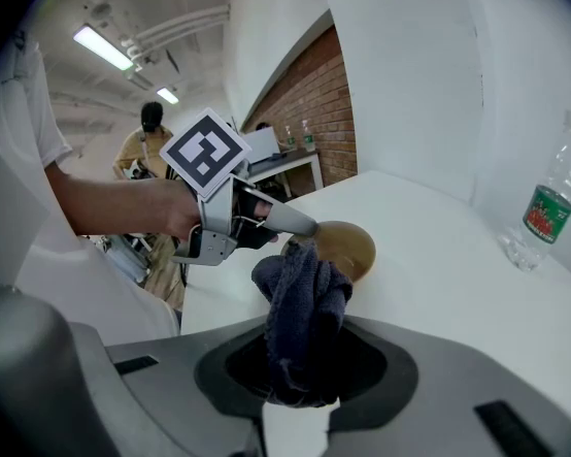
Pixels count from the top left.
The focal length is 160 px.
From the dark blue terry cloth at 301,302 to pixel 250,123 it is 362.8cm.
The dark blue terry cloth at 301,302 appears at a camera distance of 7.8cm.
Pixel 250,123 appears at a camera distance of 287.8cm.
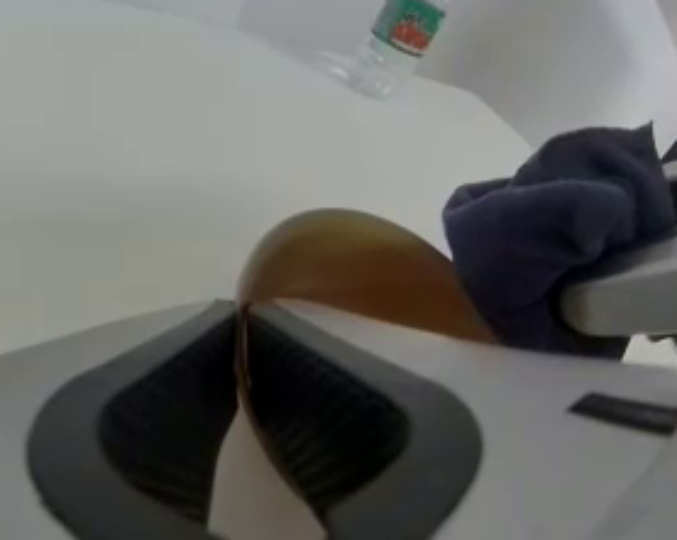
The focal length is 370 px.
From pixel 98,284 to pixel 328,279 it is 9.3cm.
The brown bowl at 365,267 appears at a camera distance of 16.0cm.
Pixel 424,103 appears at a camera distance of 46.1cm.
